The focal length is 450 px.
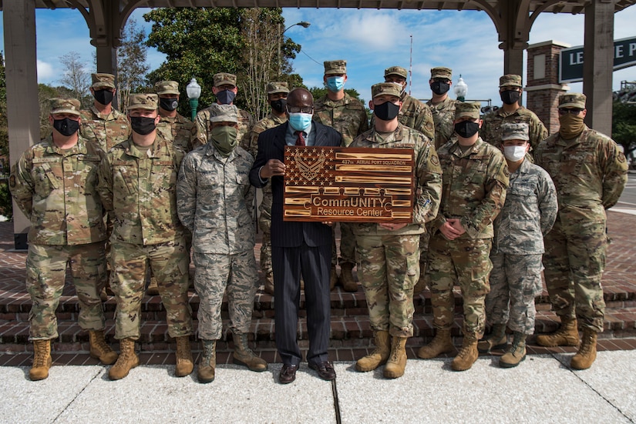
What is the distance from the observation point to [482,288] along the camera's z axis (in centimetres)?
372

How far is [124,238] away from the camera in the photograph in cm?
362

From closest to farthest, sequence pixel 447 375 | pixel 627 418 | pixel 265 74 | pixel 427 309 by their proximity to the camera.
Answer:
1. pixel 627 418
2. pixel 447 375
3. pixel 427 309
4. pixel 265 74

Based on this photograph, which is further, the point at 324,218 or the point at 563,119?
the point at 563,119

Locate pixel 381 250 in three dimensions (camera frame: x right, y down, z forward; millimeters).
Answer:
(521, 318, 3666)

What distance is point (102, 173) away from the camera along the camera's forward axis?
147 inches

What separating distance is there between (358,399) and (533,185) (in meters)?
2.29

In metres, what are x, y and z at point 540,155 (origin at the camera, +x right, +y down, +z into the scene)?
(2.17, -0.56, 4.34)

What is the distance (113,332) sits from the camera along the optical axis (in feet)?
13.8

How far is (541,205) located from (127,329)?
145 inches

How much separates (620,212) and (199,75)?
17999mm

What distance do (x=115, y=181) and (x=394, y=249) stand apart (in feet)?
7.69

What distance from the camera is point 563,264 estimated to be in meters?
4.20

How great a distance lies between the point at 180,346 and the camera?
149 inches

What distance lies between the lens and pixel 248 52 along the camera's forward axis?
20062 mm

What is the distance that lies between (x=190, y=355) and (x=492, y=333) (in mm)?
2741

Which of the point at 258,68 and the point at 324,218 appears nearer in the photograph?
the point at 324,218

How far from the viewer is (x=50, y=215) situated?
371 cm

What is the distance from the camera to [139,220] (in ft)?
11.9

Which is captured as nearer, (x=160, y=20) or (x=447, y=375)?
(x=447, y=375)

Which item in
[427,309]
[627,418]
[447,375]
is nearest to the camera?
[627,418]

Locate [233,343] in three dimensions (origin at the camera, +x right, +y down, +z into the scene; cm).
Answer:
(-81, 126, 424)

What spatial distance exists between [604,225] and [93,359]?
4.75m
